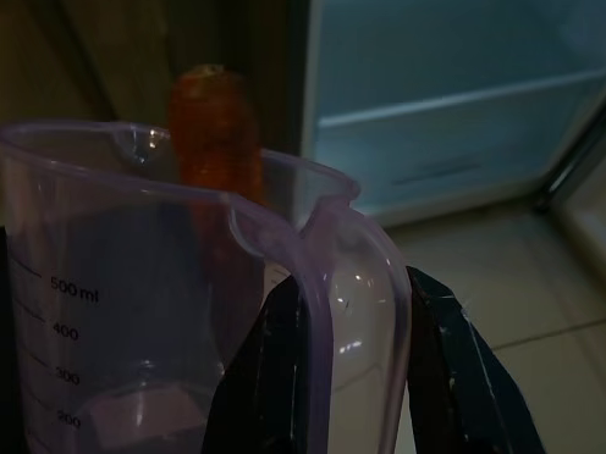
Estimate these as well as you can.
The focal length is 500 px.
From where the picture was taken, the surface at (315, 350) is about 8.5 centimetres away.
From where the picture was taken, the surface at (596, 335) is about 79.8 centimetres away.
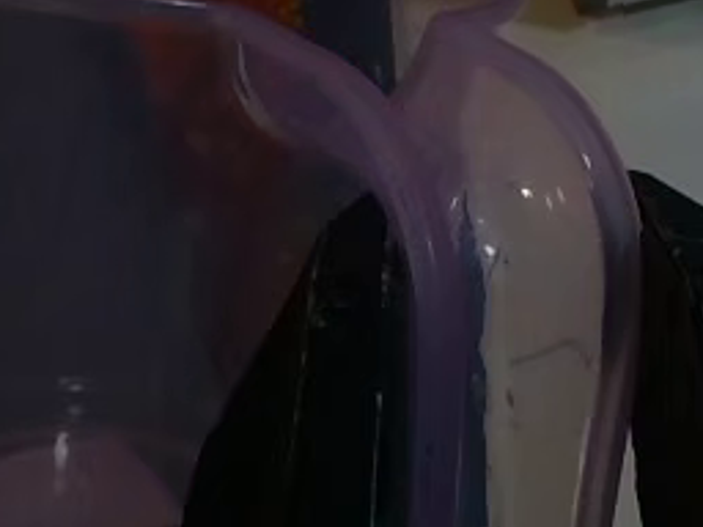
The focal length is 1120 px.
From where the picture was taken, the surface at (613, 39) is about 81.0 centimetres away.
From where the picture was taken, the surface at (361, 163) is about 10.4 centimetres away.
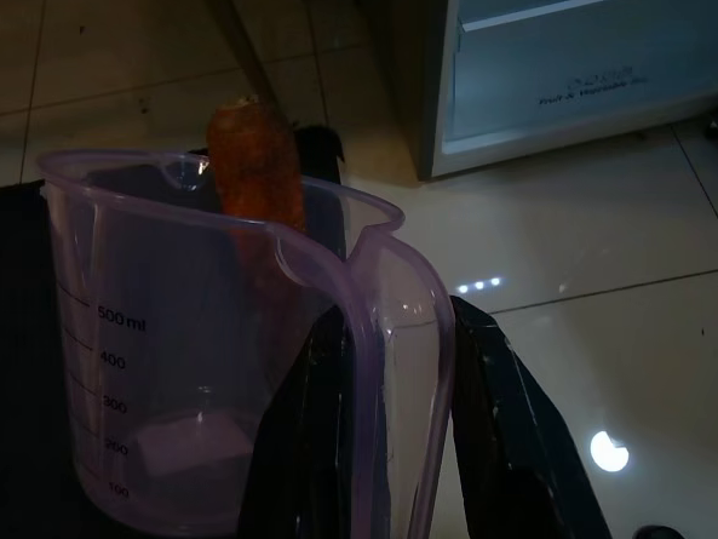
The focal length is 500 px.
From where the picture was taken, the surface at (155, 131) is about 90.7 centimetres away.
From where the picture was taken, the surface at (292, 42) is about 96.1 centimetres away.
